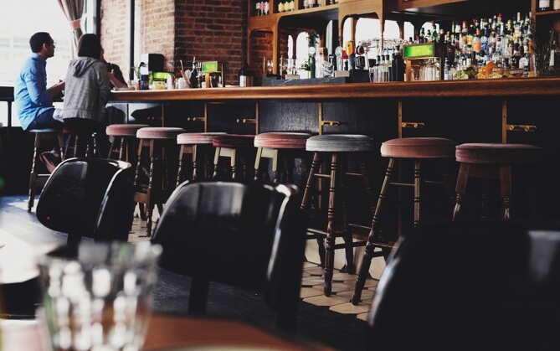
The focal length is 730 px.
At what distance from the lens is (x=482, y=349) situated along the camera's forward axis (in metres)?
1.07

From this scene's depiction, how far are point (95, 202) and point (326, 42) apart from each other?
7324mm

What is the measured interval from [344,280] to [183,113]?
2.62 m

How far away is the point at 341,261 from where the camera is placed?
454cm

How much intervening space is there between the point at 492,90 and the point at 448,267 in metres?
2.40

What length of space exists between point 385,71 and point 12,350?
4275 millimetres

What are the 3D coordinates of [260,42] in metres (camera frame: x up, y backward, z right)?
(1.65, -8.99, -0.24)

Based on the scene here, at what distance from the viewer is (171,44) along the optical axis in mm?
8516

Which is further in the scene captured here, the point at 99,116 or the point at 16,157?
the point at 16,157

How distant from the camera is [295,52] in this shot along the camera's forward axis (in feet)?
29.9

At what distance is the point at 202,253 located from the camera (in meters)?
1.59

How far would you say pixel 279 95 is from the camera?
172 inches

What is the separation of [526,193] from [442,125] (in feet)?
1.95

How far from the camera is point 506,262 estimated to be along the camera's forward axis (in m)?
1.09

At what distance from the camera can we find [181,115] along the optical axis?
20.6 feet

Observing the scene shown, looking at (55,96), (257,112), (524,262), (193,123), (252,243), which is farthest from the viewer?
(55,96)

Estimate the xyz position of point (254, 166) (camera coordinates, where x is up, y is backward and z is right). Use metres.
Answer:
(0.07, -5.14, -0.18)

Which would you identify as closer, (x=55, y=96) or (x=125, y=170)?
(x=125, y=170)

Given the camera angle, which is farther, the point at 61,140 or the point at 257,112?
the point at 61,140

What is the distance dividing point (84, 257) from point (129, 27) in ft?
29.4

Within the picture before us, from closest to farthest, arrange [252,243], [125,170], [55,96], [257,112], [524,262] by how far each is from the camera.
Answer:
[524,262] → [252,243] → [125,170] → [257,112] → [55,96]

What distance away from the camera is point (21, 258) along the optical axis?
141cm

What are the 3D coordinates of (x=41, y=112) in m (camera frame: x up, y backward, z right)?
(0.61, -7.06, -2.32)
